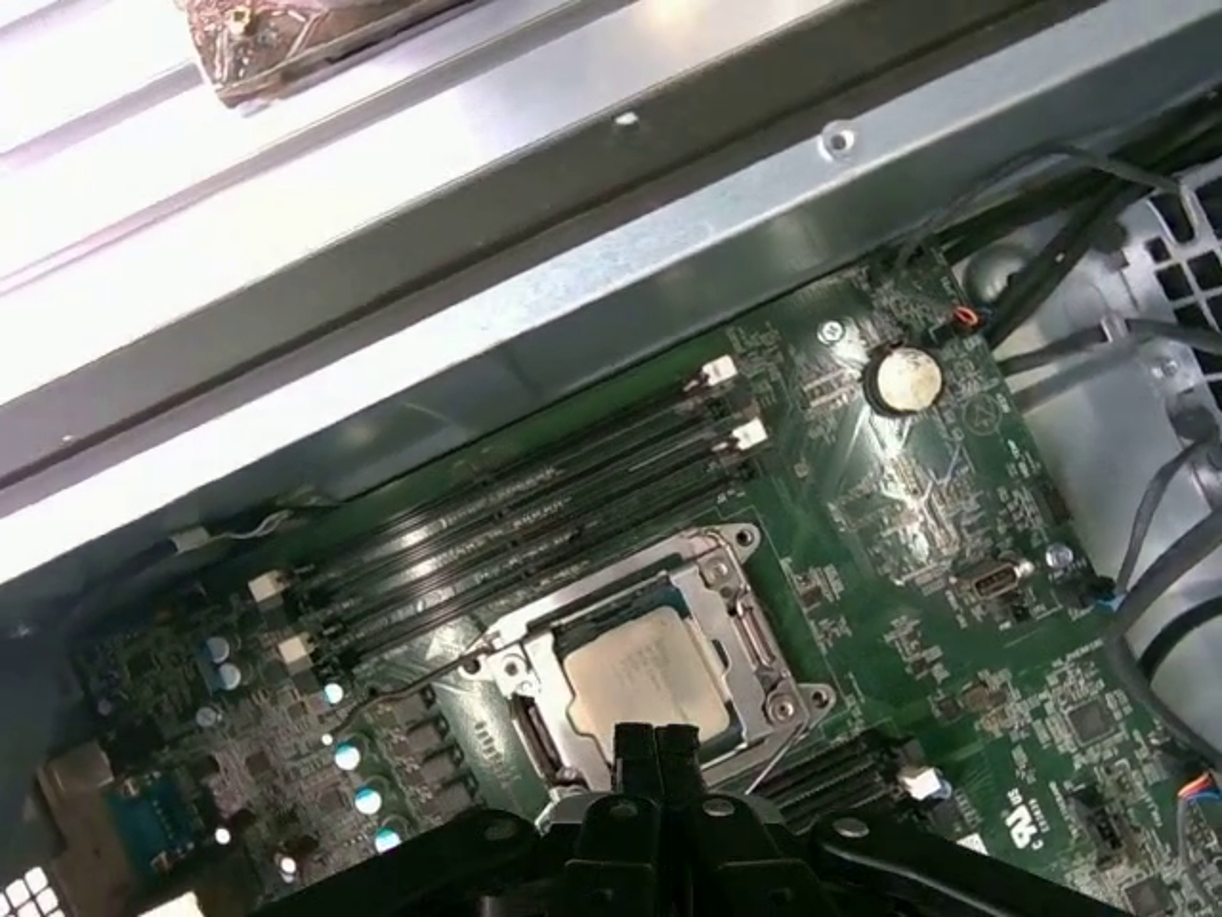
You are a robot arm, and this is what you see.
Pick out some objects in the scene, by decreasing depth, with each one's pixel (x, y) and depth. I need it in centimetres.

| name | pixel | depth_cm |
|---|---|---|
| black cable | [972, 234] | 25.2 |
| black cable | [1194, 619] | 24.1 |
| black cable | [1192, 874] | 23.6 |
| green motherboard | [302, 707] | 23.6 |
| black RAM slot | [600, 505] | 23.6 |
| black RAM slot | [631, 457] | 23.5 |
| black cable | [1207, 341] | 23.1 |
| silver capacitor | [216, 648] | 22.9 |
| silver CPU processor | [676, 629] | 22.8 |
| silver capacitor | [230, 675] | 22.8 |
| black cable | [1119, 169] | 22.3 |
| black cable | [1200, 541] | 18.6 |

